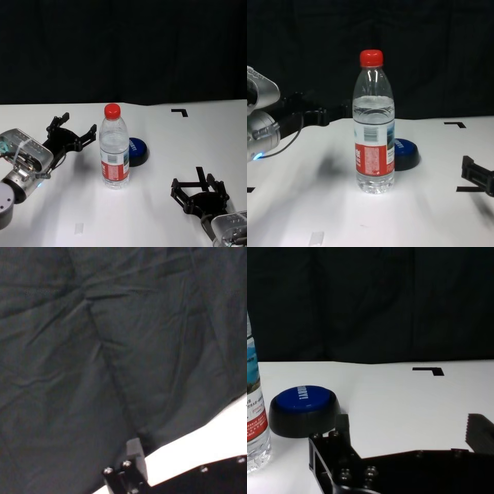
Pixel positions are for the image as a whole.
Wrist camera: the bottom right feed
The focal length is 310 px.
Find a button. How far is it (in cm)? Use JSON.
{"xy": [305, 410], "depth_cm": 34.1}
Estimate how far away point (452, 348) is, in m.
0.547
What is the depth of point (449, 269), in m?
0.488
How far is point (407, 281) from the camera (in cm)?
50.9
